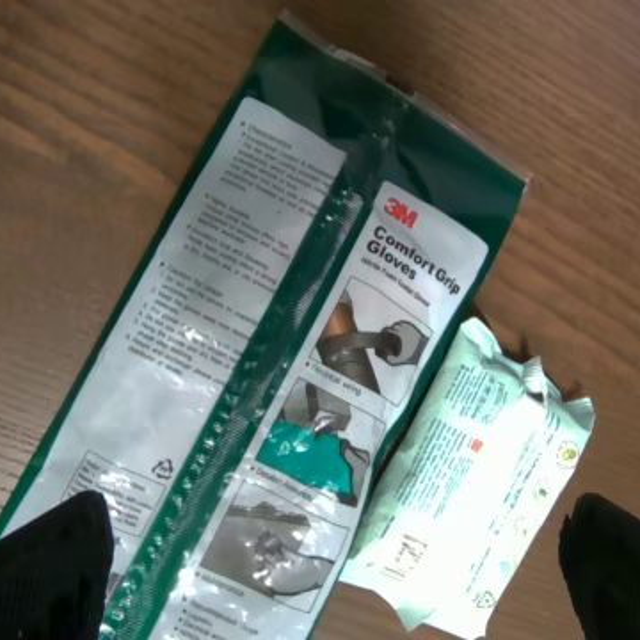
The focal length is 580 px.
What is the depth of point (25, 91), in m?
0.231
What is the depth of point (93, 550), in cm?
8.9
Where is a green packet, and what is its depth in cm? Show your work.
Position in the image: (264, 361)
Edge pixels: (127, 290), (395, 437)
Size in the image = √((395 − 127)² + (437 − 290)²) = 306 px
Physical size ≈ 13.0 cm
Depth = focal length × physical size ÷ size in the image = 580 × 13.0 ÷ 306 = 24.6 cm
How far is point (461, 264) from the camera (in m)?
0.266
